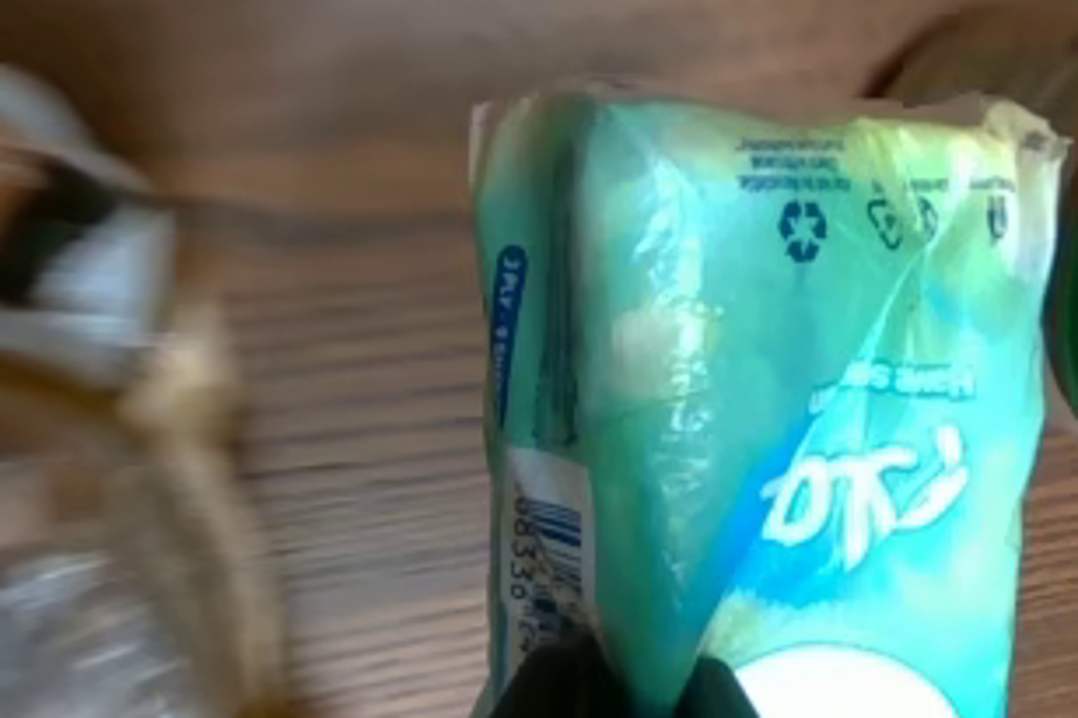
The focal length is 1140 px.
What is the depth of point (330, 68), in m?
0.17
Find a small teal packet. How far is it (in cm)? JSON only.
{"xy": [768, 278], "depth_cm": 8.6}
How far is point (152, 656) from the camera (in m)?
0.17
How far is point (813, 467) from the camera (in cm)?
8.8
